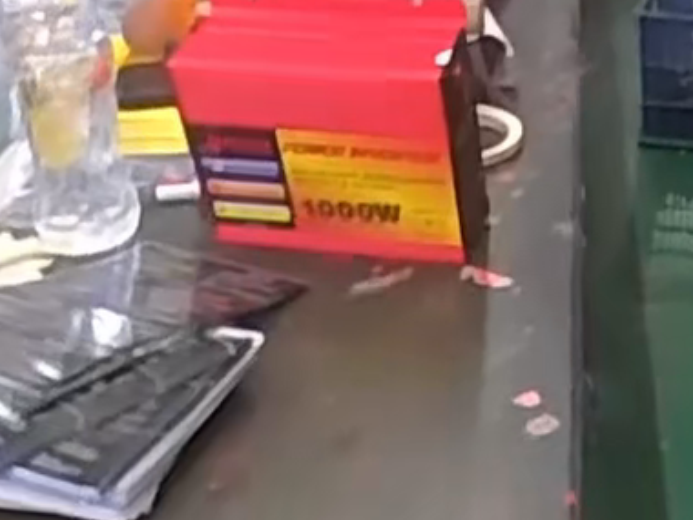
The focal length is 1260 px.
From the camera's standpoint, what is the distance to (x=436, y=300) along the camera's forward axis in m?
0.735

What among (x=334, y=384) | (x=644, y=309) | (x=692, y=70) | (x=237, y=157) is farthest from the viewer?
(x=692, y=70)

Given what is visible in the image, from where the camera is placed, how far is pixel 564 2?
3.882 ft

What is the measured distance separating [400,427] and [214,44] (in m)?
0.255

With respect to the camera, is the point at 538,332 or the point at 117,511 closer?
the point at 117,511

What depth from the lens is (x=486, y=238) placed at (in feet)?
2.598

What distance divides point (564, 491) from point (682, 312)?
4.564 feet

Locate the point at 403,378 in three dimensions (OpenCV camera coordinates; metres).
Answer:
(0.031, 0.063, 0.680)

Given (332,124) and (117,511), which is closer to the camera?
(117,511)

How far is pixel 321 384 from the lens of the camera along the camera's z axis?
68.2 cm

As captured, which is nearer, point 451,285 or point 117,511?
point 117,511

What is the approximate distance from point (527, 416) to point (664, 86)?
185.6 cm

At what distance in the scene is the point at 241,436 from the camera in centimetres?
65.1

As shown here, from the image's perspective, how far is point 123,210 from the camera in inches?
32.50

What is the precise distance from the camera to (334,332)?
0.725 m

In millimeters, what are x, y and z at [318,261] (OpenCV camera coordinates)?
(-17, 1, 796)

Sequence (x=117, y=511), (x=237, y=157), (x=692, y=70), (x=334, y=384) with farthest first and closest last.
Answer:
(x=692, y=70)
(x=237, y=157)
(x=334, y=384)
(x=117, y=511)

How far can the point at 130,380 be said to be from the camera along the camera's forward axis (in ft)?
2.062

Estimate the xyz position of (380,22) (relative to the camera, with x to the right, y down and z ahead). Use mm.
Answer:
(20, -139, 732)

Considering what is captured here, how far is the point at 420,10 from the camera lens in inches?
28.97

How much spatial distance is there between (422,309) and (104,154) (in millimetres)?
265

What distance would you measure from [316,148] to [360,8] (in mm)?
87

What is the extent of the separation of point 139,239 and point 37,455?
0.267 metres
